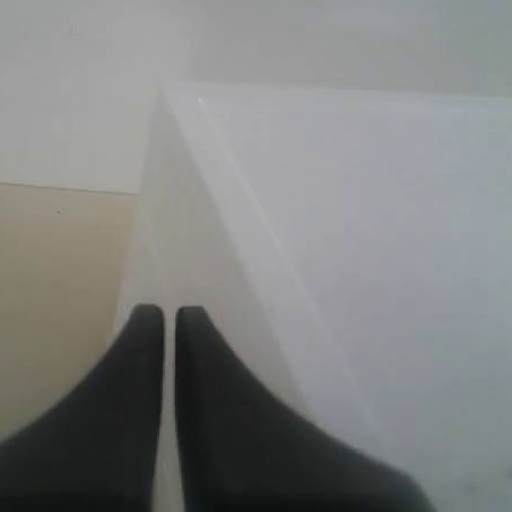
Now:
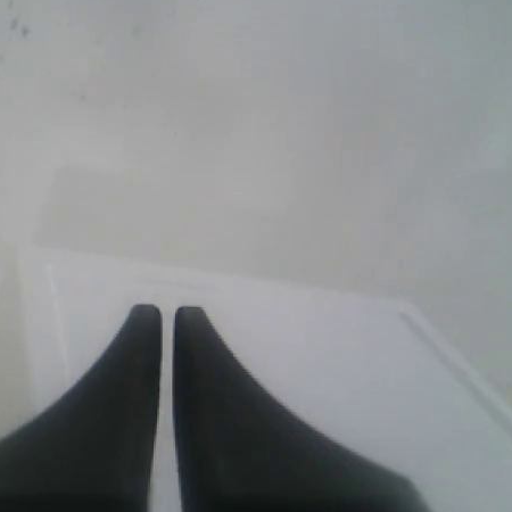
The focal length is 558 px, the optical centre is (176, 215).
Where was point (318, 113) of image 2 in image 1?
out of view
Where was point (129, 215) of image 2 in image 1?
[260, 48]
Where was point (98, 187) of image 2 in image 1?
[224, 15]
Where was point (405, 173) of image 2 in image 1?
out of view
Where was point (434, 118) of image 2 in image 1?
out of view
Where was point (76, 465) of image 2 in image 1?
on the gripper
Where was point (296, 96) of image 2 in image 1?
out of view
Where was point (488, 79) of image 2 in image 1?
out of view
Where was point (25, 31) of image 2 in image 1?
out of view
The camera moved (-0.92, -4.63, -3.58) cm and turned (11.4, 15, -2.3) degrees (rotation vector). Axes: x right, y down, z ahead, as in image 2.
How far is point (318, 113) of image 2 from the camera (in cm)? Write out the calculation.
In image 1: out of view, so can't triangulate
Depth by eye ≈ 53.8 cm
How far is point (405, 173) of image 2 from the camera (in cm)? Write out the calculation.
In image 1: out of view, so can't triangulate
Depth by eye ≈ 59.5 cm
